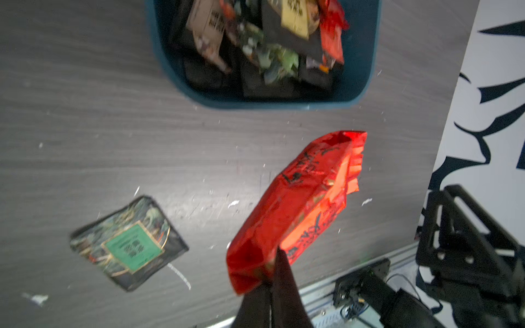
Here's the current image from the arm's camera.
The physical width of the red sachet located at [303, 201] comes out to 0.036 m.
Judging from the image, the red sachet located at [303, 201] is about 0.094 m long.
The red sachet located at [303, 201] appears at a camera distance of 0.081 m.
